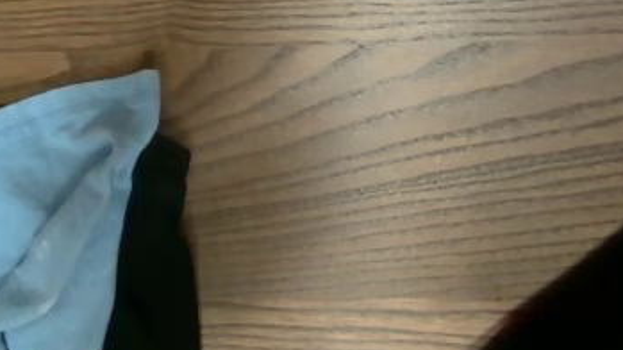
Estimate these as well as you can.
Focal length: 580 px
Report the depth value at the spot at [170, 208]. (in centimetres) Number only.
26.2
What's the distance from my viewpoint to the spot at [340, 304] (centimetres)? Number only.
28.5
I need the actual distance from the spot at [552, 0] to the spot at [282, 240], not the on-screen one. (in centimetres) Number only.
15.6
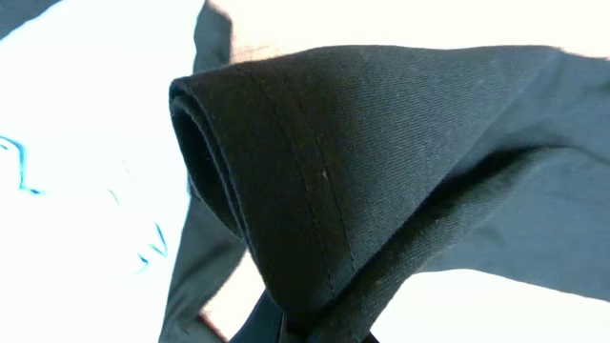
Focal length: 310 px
Report the depth value at the spot at [68, 24]. (in centimetres) Number only.
19.6
What's the distance from my viewpoint to the spot at [527, 174] (centimetres)? Number only.
22.3
I need the actual distance from the spot at [68, 24] to the spot at [399, 165], not the on-screen one. (in centimetres) Number only.
22.8
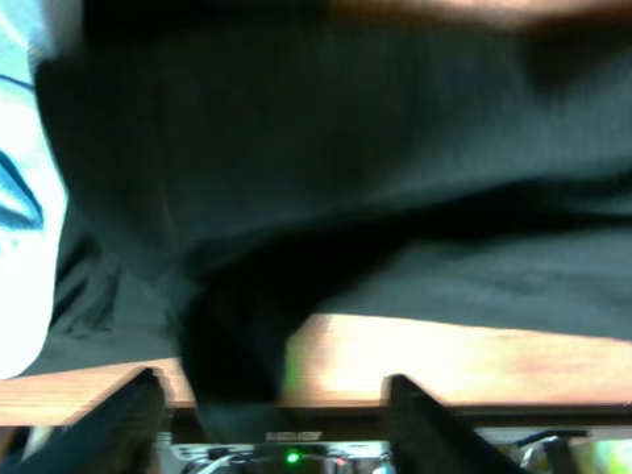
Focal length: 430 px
Report the depth value at the spot at [198, 149]. (in centimetres) Number only.
11.1
What's the distance from my viewpoint to the spot at [104, 408] (centimetres)? Number only.
6.8
I need the actual distance from the spot at [104, 408] to the spot at [491, 48], not the on-screen one. (in centimetres) Number only.
11.3
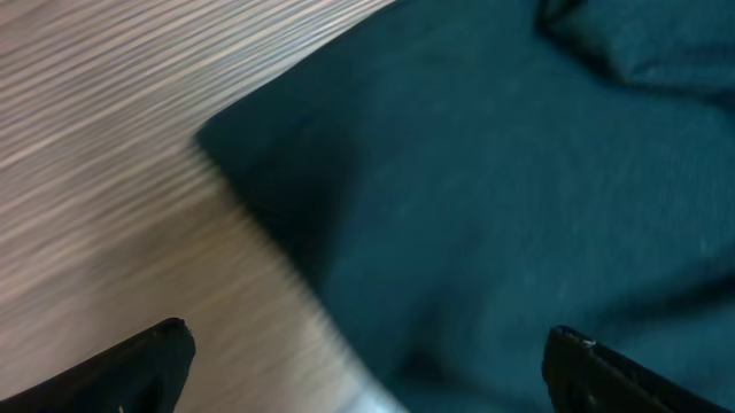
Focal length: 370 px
Report the depth value at the spot at [231, 328]. (in centimetres) Number only.
15.3
What's the distance from my viewpoint to the spot at [509, 301] (centimetres)? Number only.
16.8
I need the actual distance from the spot at [315, 203] to the spot at [231, 328], not the on-screen one. (in centimetres) Number only.
6.2
